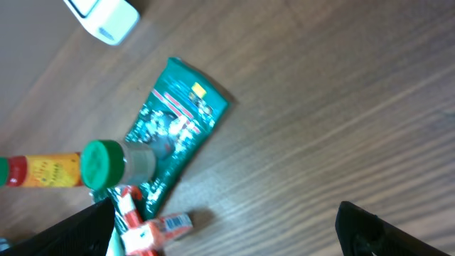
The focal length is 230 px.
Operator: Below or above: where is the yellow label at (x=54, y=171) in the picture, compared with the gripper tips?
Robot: above
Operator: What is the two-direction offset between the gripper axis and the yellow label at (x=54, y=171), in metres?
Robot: 0.267 m to the left; 0.138 m down
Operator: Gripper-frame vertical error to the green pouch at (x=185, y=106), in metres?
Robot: 0.038 m down
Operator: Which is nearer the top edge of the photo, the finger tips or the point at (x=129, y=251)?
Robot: the finger tips
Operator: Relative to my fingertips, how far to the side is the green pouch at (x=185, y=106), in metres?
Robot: 0.058 m to the left
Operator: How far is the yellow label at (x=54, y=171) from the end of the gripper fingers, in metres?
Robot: approximately 0.373 m
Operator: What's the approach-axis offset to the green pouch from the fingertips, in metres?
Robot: approximately 0.241 m
